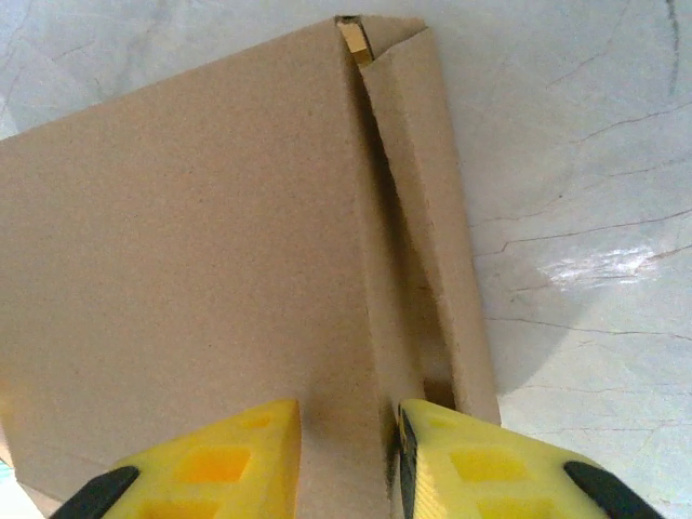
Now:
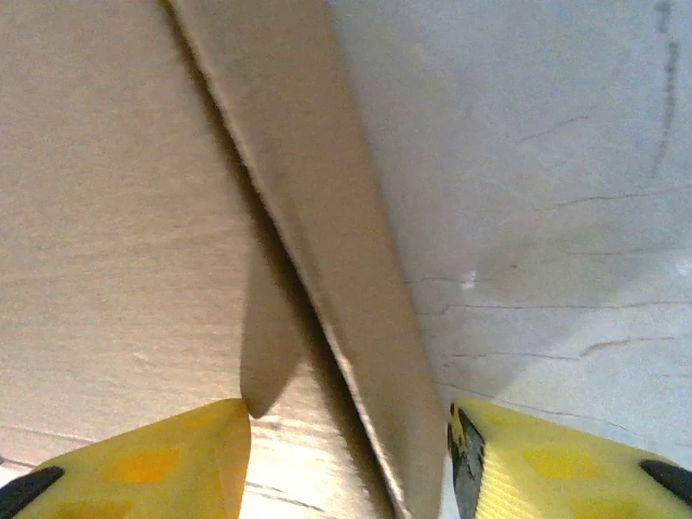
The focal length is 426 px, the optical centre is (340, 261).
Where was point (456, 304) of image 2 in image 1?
[515, 240]
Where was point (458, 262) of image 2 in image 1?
[511, 200]
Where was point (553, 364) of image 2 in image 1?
[610, 285]
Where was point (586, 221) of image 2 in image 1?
[619, 144]
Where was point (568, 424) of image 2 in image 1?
[635, 343]
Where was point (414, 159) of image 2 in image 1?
[463, 116]
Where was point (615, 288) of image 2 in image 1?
[656, 201]
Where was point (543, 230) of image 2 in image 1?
[582, 159]
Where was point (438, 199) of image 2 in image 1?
[487, 147]
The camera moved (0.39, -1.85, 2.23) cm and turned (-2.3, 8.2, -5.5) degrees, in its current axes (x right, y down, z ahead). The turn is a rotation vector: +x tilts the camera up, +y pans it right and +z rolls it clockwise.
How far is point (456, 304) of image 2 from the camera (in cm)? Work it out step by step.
Same point in image 1: (515, 240)
Lens distortion: small
With the camera's turn undone = (515, 240) rotated by (2.3, -8.2, 5.5) degrees = (450, 237)
Parallax in y = 237 - 304 = -67 px
Pixels from centre = 237 - 261 = -24 px
Depth = (focal length × move down - pixels from centre × move ahead) / parallax = (426 × (-1.85) - (-24) × 2.23) / (-67) = (-788.1 - (-53.52)) / (-67) = -734.58 / (-67) = 11.0 cm
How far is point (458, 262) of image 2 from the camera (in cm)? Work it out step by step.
Same point in image 1: (511, 200)
Lens distortion: small
With the camera's turn undone = (511, 200) rotated by (2.3, -8.2, 5.5) degrees = (450, 199)
Parallax in y = 199 - 262 = -63 px
Pixels from centre = 199 - 261 = -62 px
Depth = (focal length × move down - pixels from centre × move ahead) / parallax = (426 × (-1.85) - (-62) × 2.23) / (-63) = (-788.1 - (-138.26)) / (-63) = -649.84 / (-63) = 10.3 cm
